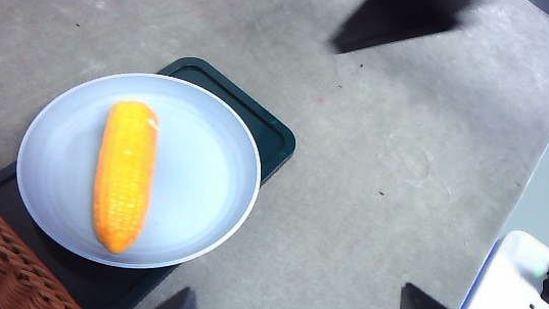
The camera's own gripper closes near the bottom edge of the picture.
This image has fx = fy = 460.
Query: What is the two-direction offset between the gripper axis and the basket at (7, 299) (centimetres)? Just the number. Positive means right and down.
Result: [-20.4, 11.5]
Query: The distance from the gripper fingertips to the corn is what (centimetres)? Just the number.
Result: 30.4
Query: Estimate the straight-line distance from the gripper tips to the plate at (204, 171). Give it in centimetres. Just the number.
Result: 34.6
Query: With 29 cm more along my pointing direction, would I still be short of the basket?
Result: No
